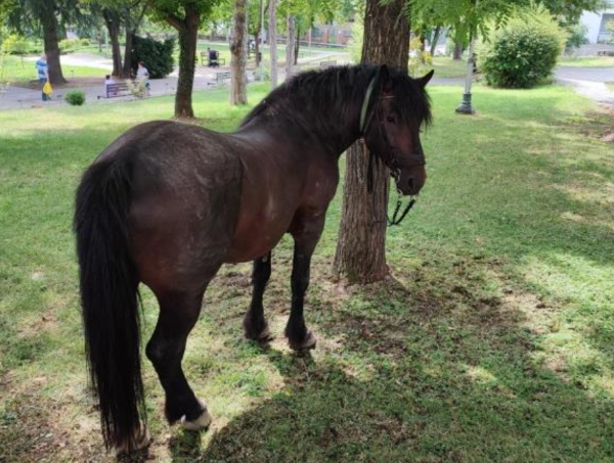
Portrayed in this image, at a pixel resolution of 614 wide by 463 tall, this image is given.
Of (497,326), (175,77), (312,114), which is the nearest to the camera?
(312,114)

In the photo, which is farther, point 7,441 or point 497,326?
point 497,326

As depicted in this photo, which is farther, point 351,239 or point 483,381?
point 351,239

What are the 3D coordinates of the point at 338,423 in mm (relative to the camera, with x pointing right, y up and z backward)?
(181, -1117, -2867)

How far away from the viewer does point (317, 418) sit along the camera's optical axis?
114 inches

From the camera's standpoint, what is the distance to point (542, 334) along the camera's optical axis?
383cm

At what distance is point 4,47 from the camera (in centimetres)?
1295

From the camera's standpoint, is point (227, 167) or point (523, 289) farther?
point (523, 289)

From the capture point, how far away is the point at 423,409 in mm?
3008

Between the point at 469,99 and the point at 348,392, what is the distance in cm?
1263

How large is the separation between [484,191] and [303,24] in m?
3.53

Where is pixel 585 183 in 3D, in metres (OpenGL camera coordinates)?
(4.35, 0.75, -7.71)

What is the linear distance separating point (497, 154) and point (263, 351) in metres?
7.50

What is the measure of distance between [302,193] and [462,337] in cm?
176

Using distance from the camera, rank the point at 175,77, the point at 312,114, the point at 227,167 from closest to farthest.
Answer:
1. the point at 227,167
2. the point at 312,114
3. the point at 175,77

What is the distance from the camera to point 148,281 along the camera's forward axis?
7.59 feet

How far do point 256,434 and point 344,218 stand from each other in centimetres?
224

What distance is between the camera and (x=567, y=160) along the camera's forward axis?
358 inches

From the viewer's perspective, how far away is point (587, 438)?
9.14 ft

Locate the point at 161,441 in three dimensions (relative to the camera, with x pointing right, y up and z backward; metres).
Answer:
(-0.80, -1.15, -2.71)

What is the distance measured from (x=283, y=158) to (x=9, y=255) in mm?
3602

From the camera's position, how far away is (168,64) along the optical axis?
28234 mm

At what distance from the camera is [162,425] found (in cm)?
282
